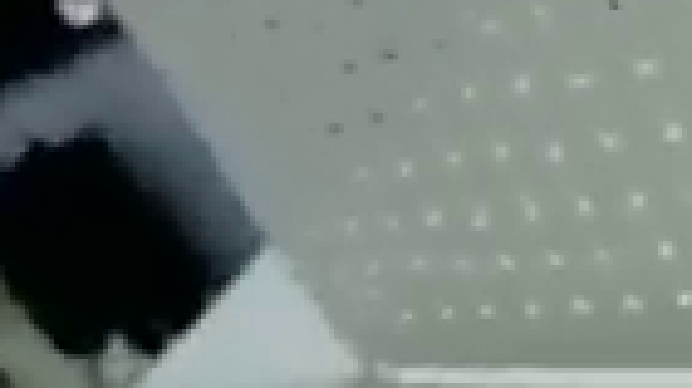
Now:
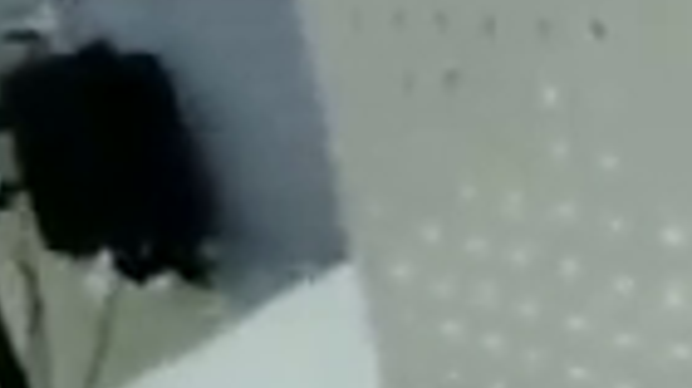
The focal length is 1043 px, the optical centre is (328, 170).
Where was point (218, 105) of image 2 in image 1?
[163, 156]
